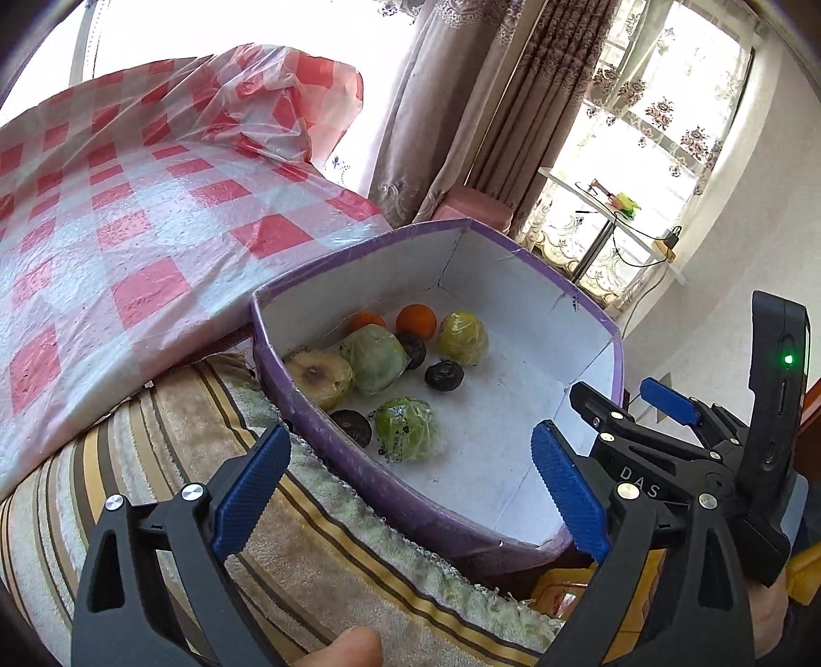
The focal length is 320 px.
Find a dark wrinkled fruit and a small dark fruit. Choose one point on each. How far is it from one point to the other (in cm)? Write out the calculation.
Dark wrinkled fruit: at (443, 376), depth ≈ 31.2 cm
Small dark fruit: at (414, 346), depth ≈ 32.3 cm
Offset across the image ≈ 4.1 cm
Depth offset = 32.3 − 31.2 = 1.1 cm
Total distance = √(offset across the image² + depth offset²) = √(4.1² + 1.1²) = 4.2 cm
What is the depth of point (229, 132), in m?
0.337
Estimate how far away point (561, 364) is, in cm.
38.9
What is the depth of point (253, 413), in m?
0.161
